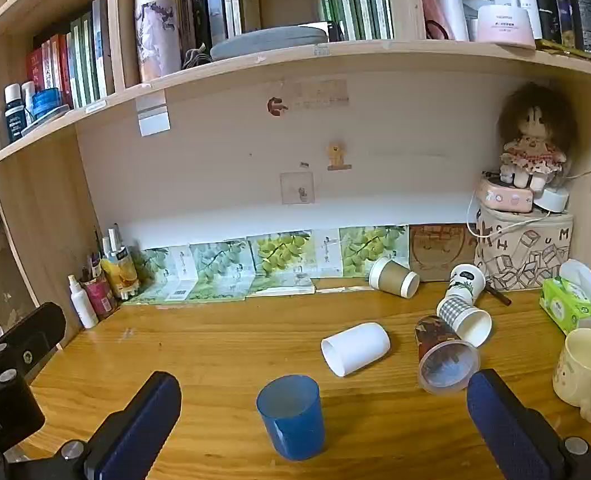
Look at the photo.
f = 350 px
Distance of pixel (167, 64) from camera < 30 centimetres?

no

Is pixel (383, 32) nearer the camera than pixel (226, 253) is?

yes

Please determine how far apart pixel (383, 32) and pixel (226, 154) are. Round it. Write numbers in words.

forty-two centimetres

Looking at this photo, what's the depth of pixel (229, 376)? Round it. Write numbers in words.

fifty-three centimetres

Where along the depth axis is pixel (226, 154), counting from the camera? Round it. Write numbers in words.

seventy-four centimetres

